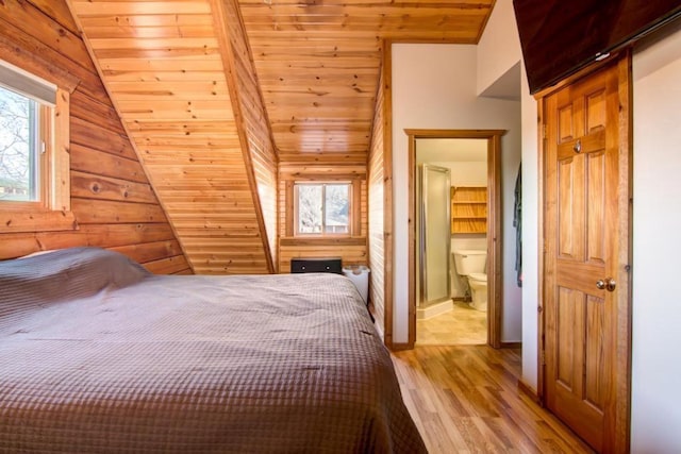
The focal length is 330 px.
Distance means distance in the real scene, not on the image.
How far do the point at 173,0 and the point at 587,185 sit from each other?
2682 millimetres

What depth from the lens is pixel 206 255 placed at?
3.86 meters

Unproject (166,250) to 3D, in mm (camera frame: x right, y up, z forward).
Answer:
(-1823, -245, 3463)

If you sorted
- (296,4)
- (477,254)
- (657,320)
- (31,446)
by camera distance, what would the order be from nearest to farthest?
1. (31,446)
2. (657,320)
3. (296,4)
4. (477,254)

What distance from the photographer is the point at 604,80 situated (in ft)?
5.33

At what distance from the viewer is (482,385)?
2.35 meters

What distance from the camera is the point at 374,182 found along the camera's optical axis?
152 inches

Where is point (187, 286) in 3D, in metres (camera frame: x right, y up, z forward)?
(-0.98, -0.38, 2.12)

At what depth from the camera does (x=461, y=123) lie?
300 centimetres

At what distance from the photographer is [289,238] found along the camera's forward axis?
177 inches

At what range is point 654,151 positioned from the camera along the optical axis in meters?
1.39

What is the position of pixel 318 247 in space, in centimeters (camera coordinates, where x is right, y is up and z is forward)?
(-30, -28, 450)

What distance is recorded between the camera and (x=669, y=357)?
4.34 feet

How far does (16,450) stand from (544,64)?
258 centimetres

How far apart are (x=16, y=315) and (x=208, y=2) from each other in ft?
6.62

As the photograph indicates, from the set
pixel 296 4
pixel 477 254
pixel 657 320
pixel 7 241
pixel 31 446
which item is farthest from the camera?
pixel 477 254

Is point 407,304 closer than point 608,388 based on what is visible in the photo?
No

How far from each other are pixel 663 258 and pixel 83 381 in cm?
207

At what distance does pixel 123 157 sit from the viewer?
2795 mm

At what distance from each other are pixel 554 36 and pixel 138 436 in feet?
7.65

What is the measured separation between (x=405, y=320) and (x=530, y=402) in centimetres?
111

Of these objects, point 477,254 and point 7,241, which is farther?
point 477,254

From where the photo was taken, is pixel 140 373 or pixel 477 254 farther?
pixel 477 254
